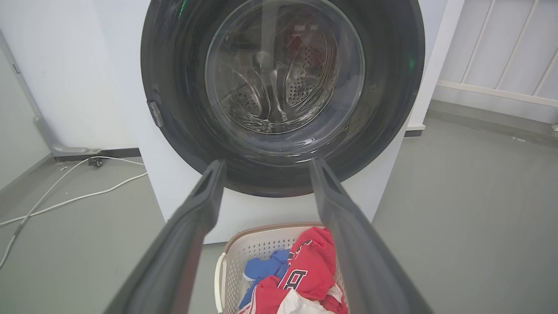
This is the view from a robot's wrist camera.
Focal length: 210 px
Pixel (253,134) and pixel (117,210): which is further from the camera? pixel (117,210)
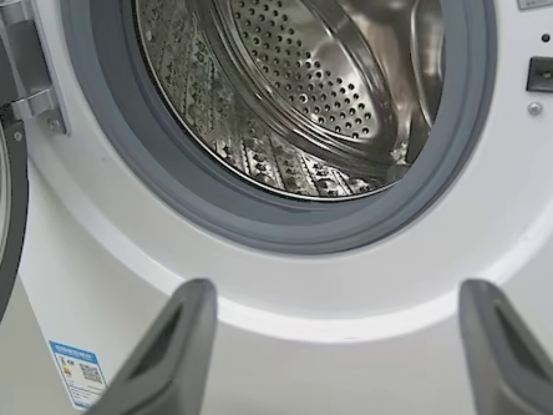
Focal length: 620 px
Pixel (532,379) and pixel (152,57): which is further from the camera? pixel (152,57)
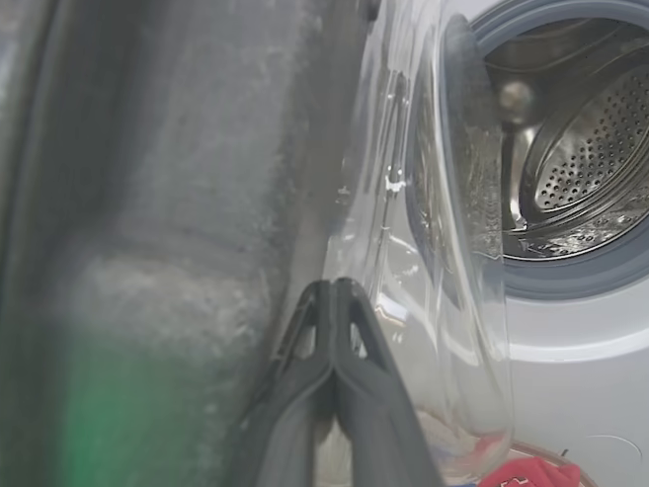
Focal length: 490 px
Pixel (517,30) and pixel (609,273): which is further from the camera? pixel (609,273)
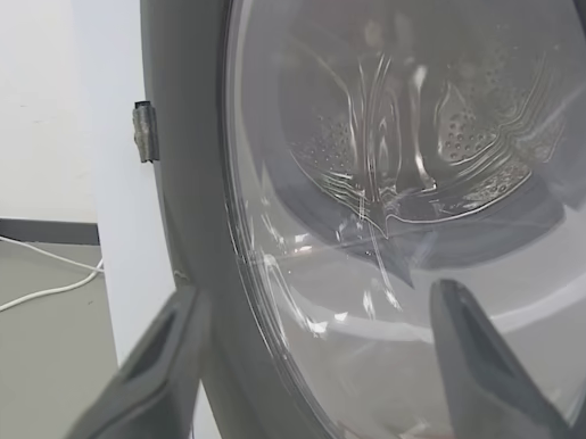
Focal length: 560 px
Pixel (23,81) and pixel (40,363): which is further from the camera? pixel (23,81)
